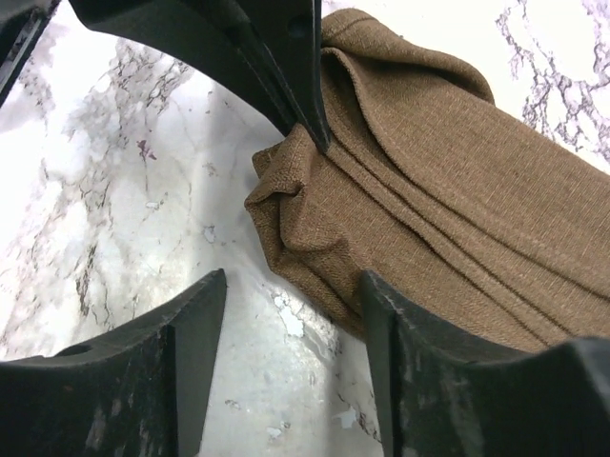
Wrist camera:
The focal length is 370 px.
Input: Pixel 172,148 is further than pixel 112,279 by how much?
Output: around 34 millimetres
